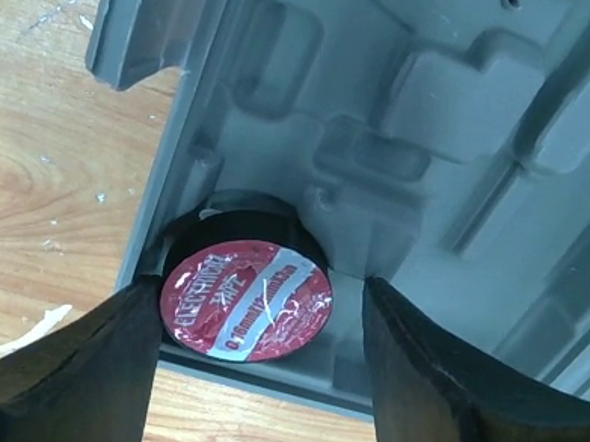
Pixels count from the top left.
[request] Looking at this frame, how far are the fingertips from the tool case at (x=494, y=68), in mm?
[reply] 76 mm
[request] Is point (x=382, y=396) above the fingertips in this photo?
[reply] no
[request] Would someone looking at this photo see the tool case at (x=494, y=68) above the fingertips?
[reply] yes
